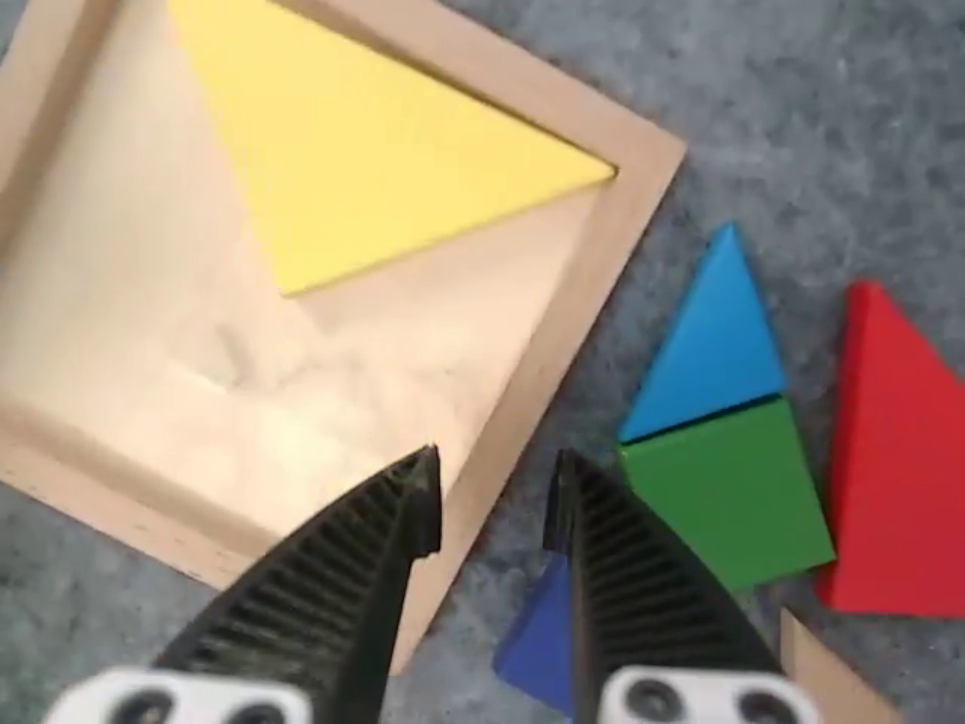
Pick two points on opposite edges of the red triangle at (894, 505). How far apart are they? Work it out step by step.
Real size ≈ 6.0 cm
Opposite edges: (889, 613), (904, 318)
Size in the image = √((904 - 889)² + (613 - 318)²) = 295 px
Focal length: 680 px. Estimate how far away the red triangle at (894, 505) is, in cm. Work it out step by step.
Distance = focal length × real size / size in the image = 680 × 6.0 / 295 = 13.8 cm
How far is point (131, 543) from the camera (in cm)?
14.1
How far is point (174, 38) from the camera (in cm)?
13.6
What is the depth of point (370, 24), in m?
0.13
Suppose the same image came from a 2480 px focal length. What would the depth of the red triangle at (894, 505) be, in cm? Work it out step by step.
Distance = focal length × real size / size in the image = 2480 × 6.0 / 295 = 50.4 cm
